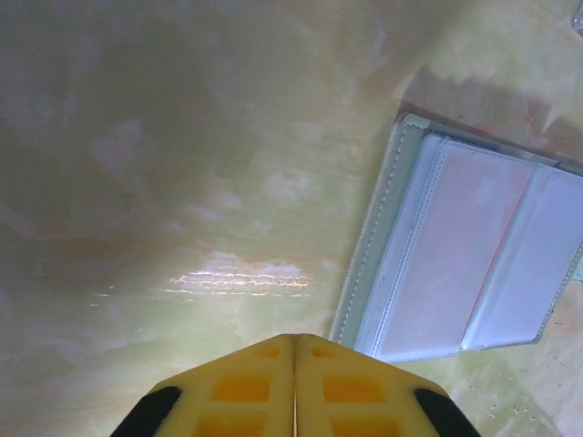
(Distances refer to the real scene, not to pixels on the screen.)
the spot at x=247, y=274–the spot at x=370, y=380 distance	6.0 centimeters.
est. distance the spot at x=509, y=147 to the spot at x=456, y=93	3.9 centimeters.
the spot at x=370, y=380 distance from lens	7.0 centimeters.
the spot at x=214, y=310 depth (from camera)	12.0 centimeters.
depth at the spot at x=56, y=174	8.8 centimeters.
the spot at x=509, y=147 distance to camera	15.0 centimeters.
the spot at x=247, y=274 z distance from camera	12.0 centimeters.
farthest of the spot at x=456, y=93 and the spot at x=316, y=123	The spot at x=456, y=93.
